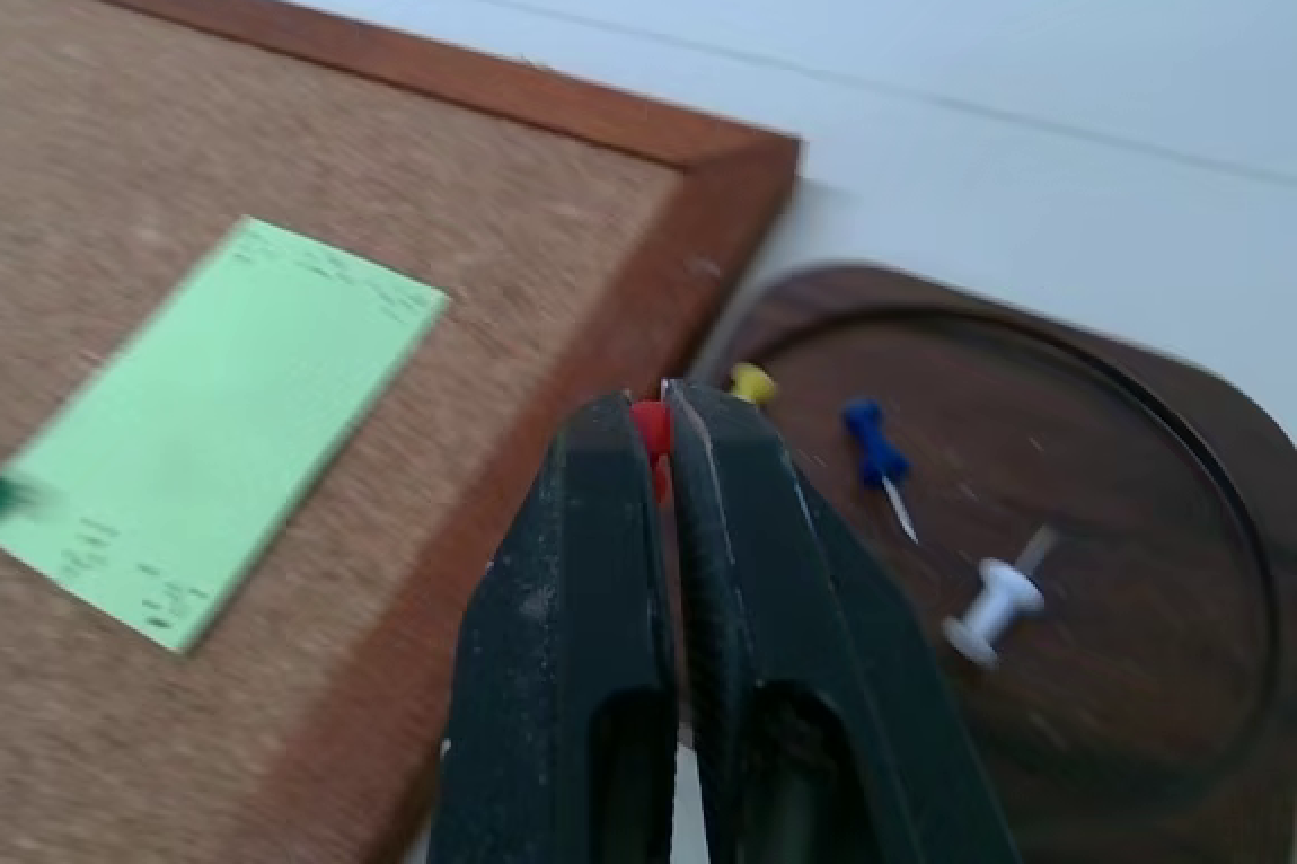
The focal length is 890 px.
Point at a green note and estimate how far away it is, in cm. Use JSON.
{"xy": [156, 486], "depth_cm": 14.9}
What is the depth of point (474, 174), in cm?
19.3
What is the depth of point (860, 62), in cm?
22.5
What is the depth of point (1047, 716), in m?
0.118
